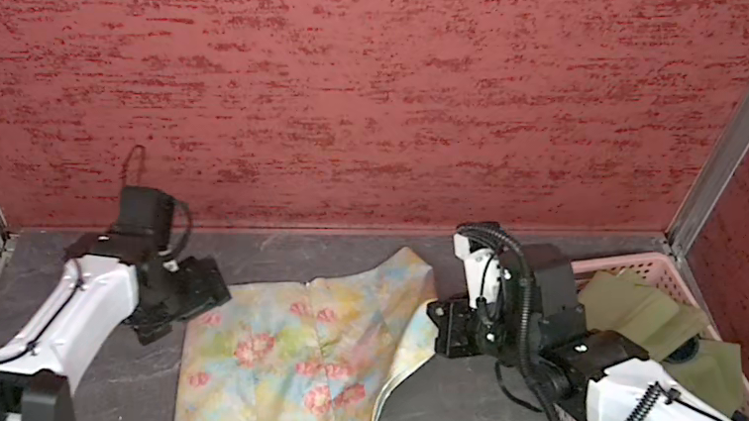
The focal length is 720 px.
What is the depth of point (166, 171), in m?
1.17
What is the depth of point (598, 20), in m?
0.97
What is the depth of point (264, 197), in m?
1.22
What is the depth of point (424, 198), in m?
1.22
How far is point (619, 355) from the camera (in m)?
0.62
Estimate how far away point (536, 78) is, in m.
1.04
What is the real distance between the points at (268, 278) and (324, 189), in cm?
17.8
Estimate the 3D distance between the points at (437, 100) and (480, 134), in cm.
9.5
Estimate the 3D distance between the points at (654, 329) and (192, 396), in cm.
62.5
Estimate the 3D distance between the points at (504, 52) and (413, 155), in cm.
21.0
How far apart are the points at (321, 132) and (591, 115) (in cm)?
41.1
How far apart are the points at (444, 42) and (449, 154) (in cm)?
19.8
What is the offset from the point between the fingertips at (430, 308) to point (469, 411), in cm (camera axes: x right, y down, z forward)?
7.8, 14.7, 13.6
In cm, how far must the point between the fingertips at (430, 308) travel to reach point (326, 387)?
22.1
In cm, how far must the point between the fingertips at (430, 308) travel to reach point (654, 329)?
30.1
